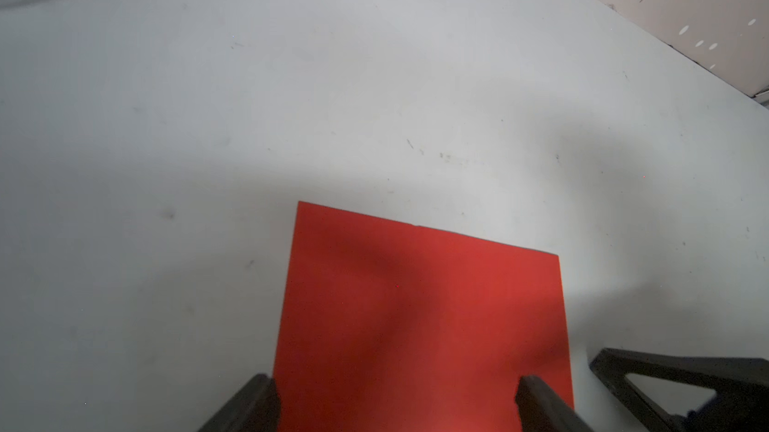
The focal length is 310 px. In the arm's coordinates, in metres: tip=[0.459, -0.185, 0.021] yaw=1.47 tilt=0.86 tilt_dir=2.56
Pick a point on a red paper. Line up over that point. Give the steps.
Red paper: at (414, 326)
Going straight down, the gripper lands at: (375, 377)
Gap right in the image ~ 0.016 m
Gap up in the image ~ 0.016 m
Image right, in the arm's axes = (cos(yaw), sin(yaw)) = (cos(1.47), sin(1.47)) = (0.101, 0.995)
Image up, in the arm's axes = (-sin(yaw), cos(yaw)) = (-0.995, 0.101)
Move = gap right * image right + gap up * image up = 0.016 * (0.101, 0.995) + 0.016 * (-0.995, 0.101) = (-0.014, 0.018) m
Goal = tip + move = (0.459, -0.185) + (-0.014, 0.018) = (0.445, -0.167) m
Distance to move = sqrt((-0.014)**2 + 0.018**2) = 0.023 m
Lined up before moving (within 0.02 m)? 0.023 >= 0.02, so no
